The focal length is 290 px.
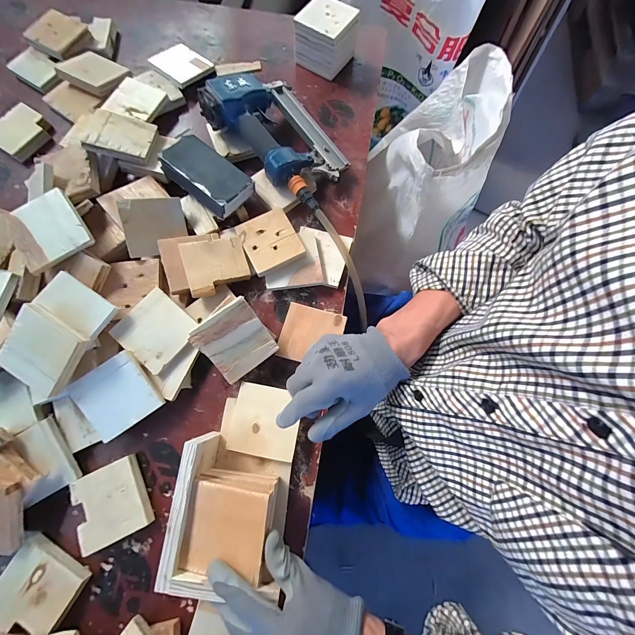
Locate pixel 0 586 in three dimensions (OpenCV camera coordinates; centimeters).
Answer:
(-38.2, 32.3, 35.4)

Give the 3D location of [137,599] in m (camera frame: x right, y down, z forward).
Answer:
(-0.226, 0.353, 0.368)

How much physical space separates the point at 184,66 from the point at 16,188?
14.64 inches

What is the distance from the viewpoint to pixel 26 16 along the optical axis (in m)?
0.600

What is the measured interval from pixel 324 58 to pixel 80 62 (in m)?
0.435

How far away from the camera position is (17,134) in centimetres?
50.3

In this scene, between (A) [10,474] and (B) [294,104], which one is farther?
(B) [294,104]

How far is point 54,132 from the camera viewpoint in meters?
0.532

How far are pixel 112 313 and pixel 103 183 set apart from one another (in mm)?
234

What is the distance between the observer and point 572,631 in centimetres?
21.0

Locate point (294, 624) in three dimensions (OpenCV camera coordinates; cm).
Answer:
(-2.1, 28.2, 27.0)

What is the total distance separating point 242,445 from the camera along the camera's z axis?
0.392 m

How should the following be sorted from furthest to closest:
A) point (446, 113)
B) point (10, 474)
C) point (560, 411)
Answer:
point (446, 113) > point (10, 474) > point (560, 411)

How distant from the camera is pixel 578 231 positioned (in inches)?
7.65

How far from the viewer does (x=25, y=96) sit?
548mm

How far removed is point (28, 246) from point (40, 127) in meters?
0.275

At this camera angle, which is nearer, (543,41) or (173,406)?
(173,406)

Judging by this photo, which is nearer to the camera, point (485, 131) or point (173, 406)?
point (173, 406)

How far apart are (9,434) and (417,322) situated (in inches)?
21.01

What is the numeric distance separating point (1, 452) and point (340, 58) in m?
0.813

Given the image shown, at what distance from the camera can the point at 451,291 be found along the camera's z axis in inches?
13.11

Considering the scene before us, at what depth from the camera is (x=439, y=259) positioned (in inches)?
13.64

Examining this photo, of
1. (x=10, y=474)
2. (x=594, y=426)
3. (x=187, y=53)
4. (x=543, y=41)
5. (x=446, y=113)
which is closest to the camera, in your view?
(x=594, y=426)
